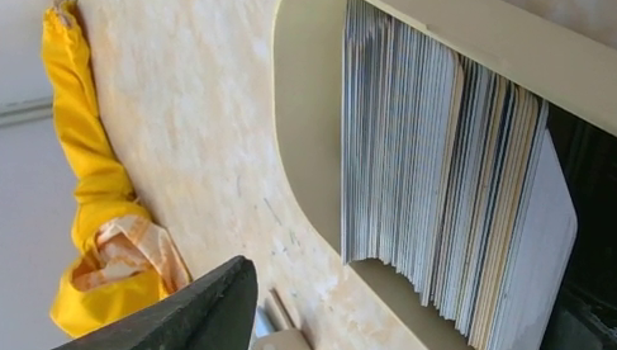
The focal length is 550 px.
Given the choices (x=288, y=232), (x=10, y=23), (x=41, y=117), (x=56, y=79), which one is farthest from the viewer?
(x=41, y=117)

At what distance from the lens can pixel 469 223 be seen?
0.14m

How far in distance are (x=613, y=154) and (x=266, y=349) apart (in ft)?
0.94

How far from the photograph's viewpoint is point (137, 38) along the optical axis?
0.56m

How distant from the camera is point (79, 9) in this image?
2.529ft

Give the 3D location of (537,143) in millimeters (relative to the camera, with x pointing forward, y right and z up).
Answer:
(116, 51, 7)

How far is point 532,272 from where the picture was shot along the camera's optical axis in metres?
0.12

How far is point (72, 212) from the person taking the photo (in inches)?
42.40

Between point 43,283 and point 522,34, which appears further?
point 43,283

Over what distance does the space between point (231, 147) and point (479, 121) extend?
0.30 meters

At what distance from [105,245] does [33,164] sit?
440 millimetres

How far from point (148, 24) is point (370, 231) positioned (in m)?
0.39

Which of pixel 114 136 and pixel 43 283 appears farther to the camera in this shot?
pixel 43 283

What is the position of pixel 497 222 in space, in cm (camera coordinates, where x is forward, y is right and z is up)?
(13.5, 4.8, -1.2)

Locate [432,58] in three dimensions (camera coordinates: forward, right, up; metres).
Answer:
(0.139, 0.032, 0.030)

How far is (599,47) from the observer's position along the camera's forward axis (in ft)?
0.41

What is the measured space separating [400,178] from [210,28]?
25.0 centimetres

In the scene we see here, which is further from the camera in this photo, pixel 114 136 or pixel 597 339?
pixel 114 136

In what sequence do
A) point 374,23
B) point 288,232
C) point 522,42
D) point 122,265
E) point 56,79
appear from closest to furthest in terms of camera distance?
point 522,42 → point 374,23 → point 288,232 → point 122,265 → point 56,79

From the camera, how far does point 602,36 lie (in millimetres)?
134

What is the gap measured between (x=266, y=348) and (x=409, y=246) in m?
0.22

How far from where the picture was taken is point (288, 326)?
40.9cm

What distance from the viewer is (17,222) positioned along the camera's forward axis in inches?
41.05
